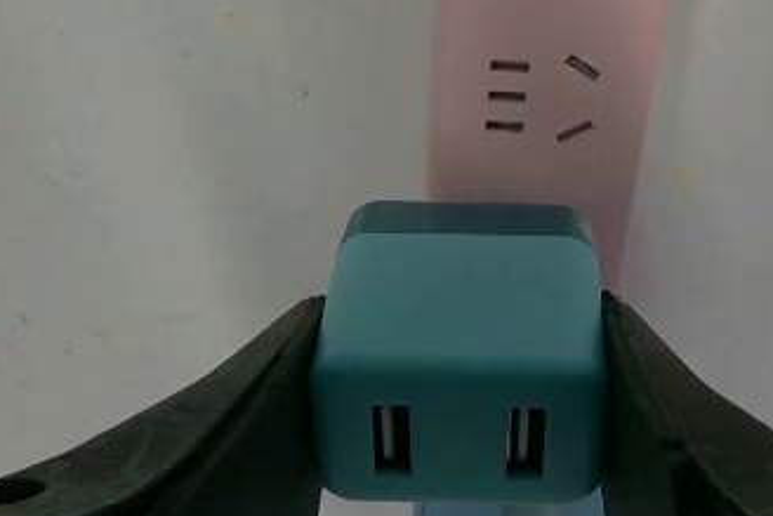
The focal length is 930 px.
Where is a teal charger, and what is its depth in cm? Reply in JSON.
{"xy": [460, 380], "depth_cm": 12.1}
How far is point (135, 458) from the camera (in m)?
0.083
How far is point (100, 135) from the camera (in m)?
0.209
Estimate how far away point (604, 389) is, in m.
0.123
